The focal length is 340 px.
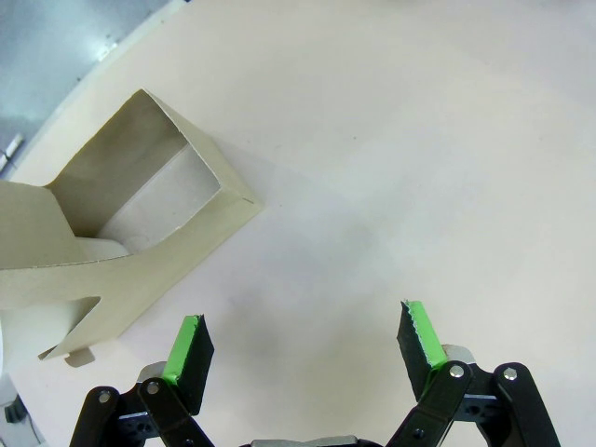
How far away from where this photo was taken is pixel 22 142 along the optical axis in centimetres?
140.2

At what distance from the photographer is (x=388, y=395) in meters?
0.229

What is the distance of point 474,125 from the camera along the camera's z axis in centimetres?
23.3

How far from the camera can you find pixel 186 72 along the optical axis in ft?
0.894

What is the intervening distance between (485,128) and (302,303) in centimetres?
19.9

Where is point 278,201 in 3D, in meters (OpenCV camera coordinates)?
(-0.014, -0.020, 0.252)

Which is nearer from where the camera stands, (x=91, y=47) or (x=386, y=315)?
(x=386, y=315)

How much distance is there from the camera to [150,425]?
9.0 cm

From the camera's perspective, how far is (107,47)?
4.423ft

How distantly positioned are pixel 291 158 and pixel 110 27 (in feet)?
5.899

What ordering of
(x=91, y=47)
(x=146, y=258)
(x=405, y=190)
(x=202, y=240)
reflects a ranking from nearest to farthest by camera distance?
(x=146, y=258) → (x=202, y=240) → (x=405, y=190) → (x=91, y=47)

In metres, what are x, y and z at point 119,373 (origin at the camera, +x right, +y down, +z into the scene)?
(-0.164, 0.134, 0.262)

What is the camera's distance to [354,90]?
0.249 meters

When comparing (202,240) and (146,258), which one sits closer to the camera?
(146,258)

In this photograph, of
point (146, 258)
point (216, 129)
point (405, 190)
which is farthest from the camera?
point (216, 129)

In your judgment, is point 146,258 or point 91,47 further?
point 91,47

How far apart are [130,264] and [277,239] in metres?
0.112

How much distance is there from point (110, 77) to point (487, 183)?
365mm

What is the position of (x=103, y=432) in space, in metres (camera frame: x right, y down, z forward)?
(-0.056, 0.059, 0.073)

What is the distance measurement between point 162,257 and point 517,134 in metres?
0.278

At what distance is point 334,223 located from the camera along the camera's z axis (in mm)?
244

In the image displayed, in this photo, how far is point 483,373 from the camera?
8.8cm

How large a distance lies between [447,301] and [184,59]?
30.4cm
